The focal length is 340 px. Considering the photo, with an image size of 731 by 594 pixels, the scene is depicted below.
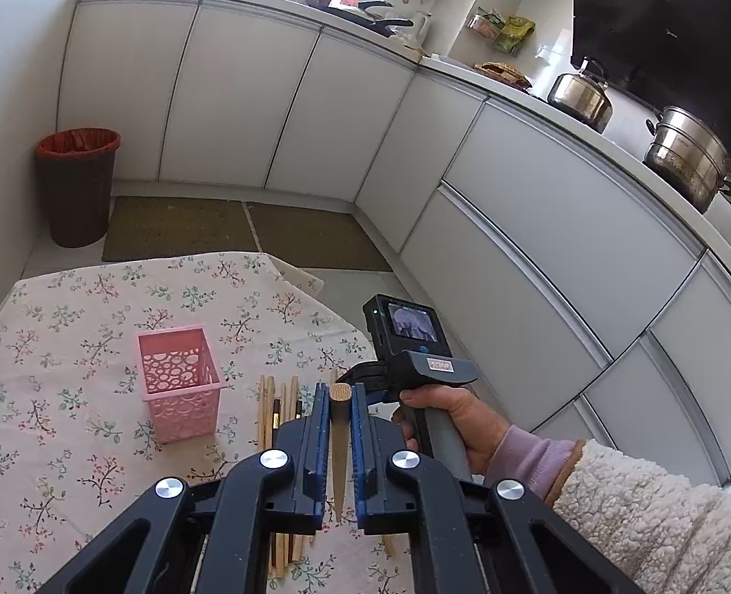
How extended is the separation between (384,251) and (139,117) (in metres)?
1.012

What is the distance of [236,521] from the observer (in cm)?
5.1

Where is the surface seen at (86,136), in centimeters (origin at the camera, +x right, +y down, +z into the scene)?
(-80.7, -49.4, 64.8)

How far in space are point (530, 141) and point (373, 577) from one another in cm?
93.9

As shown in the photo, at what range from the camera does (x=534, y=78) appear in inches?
45.64

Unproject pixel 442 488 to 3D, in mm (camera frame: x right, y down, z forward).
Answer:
(18, 42, 65)

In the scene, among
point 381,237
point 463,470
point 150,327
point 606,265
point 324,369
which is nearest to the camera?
point 463,470

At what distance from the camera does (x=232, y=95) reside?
0.864m

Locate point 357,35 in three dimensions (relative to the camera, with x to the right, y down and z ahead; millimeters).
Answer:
(-8, -870, 870)

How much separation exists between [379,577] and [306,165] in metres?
1.237

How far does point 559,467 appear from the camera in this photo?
0.206 metres

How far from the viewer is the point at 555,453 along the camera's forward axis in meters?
0.221

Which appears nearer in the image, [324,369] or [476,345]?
[324,369]

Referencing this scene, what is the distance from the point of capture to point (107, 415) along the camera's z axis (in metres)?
0.264

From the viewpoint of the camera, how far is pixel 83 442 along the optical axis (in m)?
0.229

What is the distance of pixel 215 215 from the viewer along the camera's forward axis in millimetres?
1064

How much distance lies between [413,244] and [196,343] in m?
0.907

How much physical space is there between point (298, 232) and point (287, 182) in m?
0.209

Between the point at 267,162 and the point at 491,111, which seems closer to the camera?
the point at 491,111

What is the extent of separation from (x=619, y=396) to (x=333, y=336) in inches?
24.55

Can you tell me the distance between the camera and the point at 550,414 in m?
0.698

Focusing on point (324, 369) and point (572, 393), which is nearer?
point (324, 369)

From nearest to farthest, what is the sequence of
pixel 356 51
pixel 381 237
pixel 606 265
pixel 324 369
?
1. pixel 324 369
2. pixel 606 265
3. pixel 356 51
4. pixel 381 237
